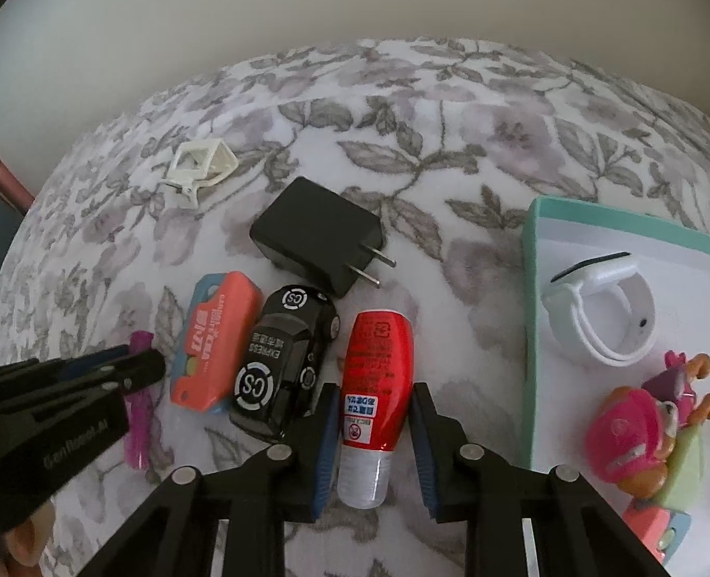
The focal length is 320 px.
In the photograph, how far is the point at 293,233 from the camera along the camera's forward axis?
0.142 metres

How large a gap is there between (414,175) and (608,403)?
0.155 m

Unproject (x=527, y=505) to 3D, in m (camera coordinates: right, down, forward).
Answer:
(0.043, 0.054, 0.057)

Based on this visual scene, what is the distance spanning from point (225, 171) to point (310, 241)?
0.129 meters

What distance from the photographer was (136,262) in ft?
0.666

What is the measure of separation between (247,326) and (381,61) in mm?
279

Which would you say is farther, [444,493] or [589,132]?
[589,132]

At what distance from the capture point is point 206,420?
0.456 feet

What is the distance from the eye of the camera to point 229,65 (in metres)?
0.357

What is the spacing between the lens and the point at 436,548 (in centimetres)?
9.4

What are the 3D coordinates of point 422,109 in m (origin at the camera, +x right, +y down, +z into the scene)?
(0.045, -0.124, 0.192)

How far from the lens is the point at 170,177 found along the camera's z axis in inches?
7.98

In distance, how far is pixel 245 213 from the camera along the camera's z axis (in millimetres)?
194

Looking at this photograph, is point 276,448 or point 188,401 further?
point 188,401

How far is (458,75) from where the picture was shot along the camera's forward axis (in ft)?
0.737

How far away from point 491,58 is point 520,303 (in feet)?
0.873

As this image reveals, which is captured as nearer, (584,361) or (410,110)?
(584,361)

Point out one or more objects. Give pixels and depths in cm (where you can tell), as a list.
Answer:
- white watch [600,306]: 11.9 cm
- black plug adapter [318,249]: 13.7 cm
- teal-rimmed white tray [531,306]
- red bottle [376,358]: 11.3 cm
- black toy car [282,358]: 11.9 cm
